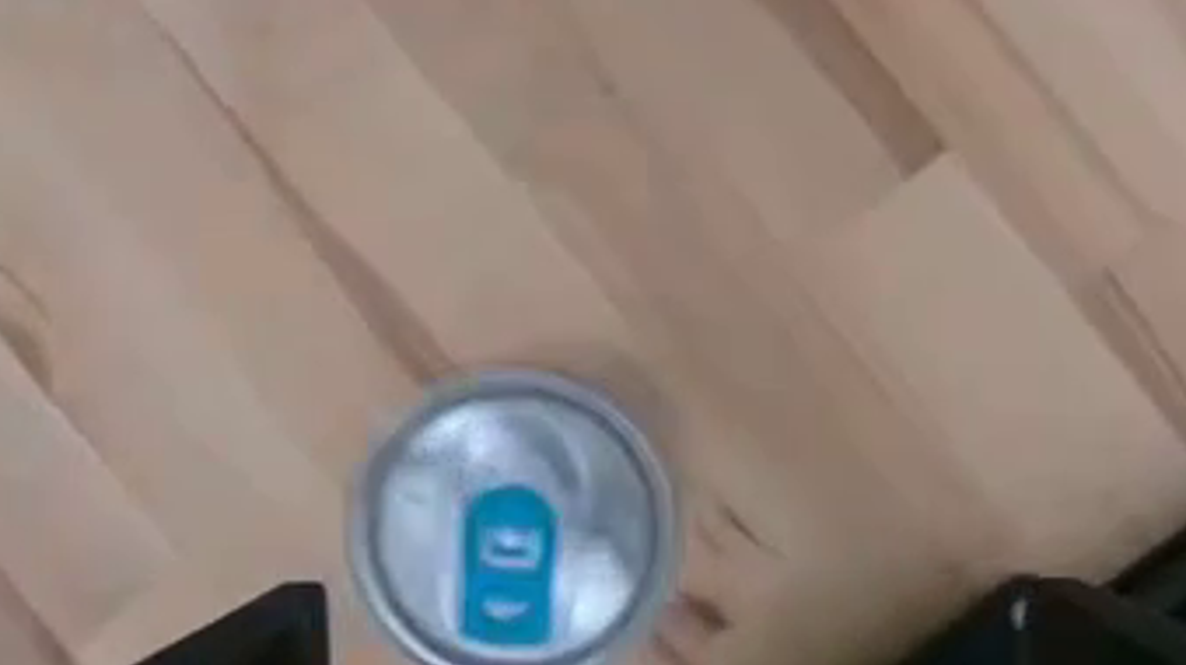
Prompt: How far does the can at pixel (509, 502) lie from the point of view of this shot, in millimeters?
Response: ~174 millimeters

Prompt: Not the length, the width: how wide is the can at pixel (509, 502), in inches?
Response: ~2.0 inches

